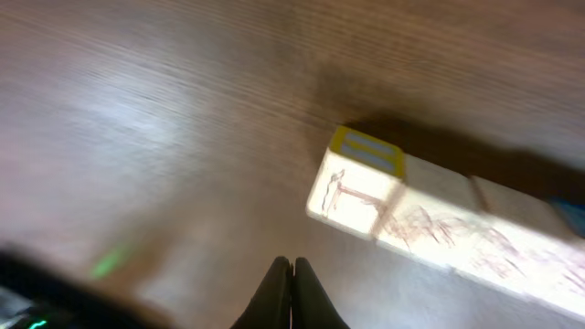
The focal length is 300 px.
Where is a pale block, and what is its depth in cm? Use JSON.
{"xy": [431, 224], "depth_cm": 10.7}
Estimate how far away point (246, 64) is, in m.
0.137
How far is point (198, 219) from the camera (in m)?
0.192
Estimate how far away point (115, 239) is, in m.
0.230
